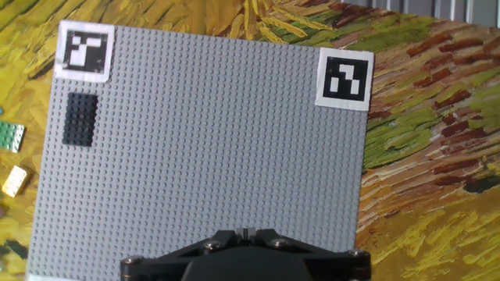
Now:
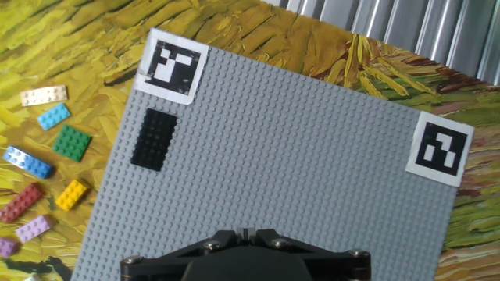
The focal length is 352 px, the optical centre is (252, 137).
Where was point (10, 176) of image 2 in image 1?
out of view
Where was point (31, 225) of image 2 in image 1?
out of view
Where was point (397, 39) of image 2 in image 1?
out of view
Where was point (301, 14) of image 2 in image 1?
out of view
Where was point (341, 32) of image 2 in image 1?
out of view
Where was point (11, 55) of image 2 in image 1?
out of view
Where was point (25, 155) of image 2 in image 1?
out of view
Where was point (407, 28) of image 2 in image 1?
out of view
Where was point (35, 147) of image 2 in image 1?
out of view
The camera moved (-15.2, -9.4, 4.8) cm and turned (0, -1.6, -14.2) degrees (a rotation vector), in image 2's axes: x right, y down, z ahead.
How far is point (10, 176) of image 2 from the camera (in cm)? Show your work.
Same point in image 1: out of view, so can't triangulate
Depth by eye ≈ 38.4 cm
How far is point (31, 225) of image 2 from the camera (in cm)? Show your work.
Same point in image 1: out of view, so can't triangulate
Depth by eye ≈ 38.0 cm
